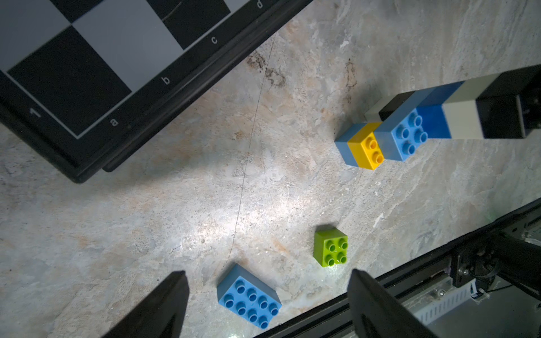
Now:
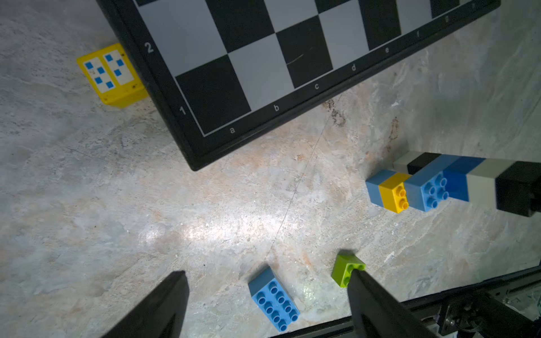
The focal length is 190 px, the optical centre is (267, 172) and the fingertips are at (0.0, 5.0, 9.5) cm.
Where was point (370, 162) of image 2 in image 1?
[329, 121]
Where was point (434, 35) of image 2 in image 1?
out of view
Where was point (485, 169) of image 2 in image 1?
[463, 92]
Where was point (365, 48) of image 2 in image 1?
out of view
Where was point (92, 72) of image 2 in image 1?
out of view
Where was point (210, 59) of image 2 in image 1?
[48, 38]
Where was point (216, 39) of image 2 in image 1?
[48, 7]
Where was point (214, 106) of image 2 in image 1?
[78, 98]
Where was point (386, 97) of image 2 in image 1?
[330, 37]
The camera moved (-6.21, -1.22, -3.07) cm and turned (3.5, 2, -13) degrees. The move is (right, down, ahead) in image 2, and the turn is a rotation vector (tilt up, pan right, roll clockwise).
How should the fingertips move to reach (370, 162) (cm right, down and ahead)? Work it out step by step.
Same point in image 1: (329, 121)
Lens distortion: small
Without the rotation = (329, 121) rotated by (-3.5, -2, 13) degrees = (329, 148)
Shift in x = 329 - 370 = -41 px
Pixels from centre = 329 - 267 = 62 px
Depth = (focal length * move right - pixels from centre * move ahead) / shift = (190 * (-6.21) - 62 * (-3.07)) / (-41) = (-1179.9 - (-190.34)) / (-41) = -989.56 / (-41) = 24.1 cm
Right of the camera ~ 13.2 cm
Down from the camera ~ -1.1 cm
From the fingertips = (right, down, depth) - fingertips = (13.2, -1.1, 24.1) - (0.0, 5.0, 9.5) = (13.2, -6.1, 14.6) cm
Would closing now pinch that exact spot? no
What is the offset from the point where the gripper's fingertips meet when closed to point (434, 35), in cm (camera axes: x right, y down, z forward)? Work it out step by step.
Same point in image 1: out of view, so can't triangulate
Depth by eye ~ 18.2 cm
Right of the camera ~ 16.1 cm
Down from the camera ~ -12.3 cm
From the fingertips = (right, down, depth) - fingertips = (16.1, -12.3, 18.2) - (0.0, 5.0, 9.5) = (16.1, -17.3, 8.7) cm
Would closing now pinch that exact spot? no
